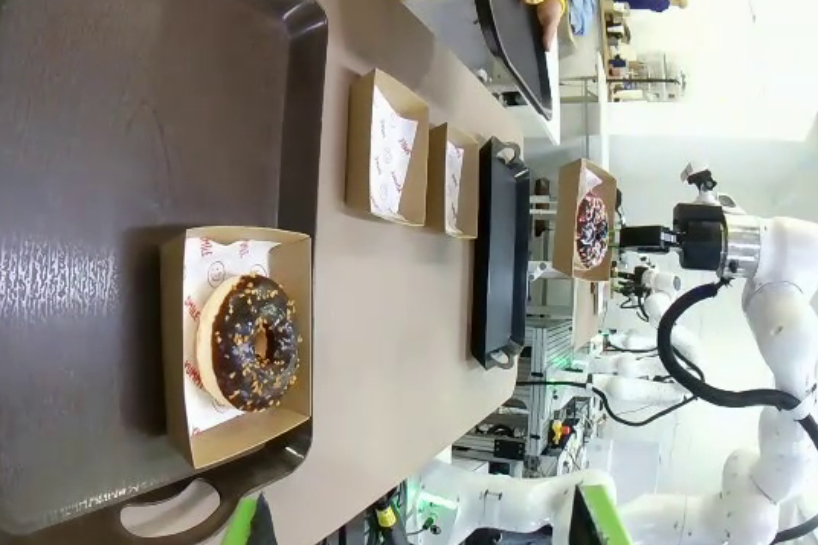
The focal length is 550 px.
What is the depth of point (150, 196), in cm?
30.0
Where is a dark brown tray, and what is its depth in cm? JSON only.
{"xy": [144, 96], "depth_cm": 28.4}
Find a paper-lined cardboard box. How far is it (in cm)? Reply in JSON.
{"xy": [371, 161], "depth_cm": 51.7}
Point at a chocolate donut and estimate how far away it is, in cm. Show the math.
Pixel: (246, 332)
Opposite edges: (247, 275), (247, 411)
Size in the image = 411 - 275 = 136 px
Real size ≈ 9.0 cm
Distance = focal length × real size / size in the image = 550 × 9.0 / 136 = 36.4 cm
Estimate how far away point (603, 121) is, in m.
4.013
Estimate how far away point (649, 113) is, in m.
4.157
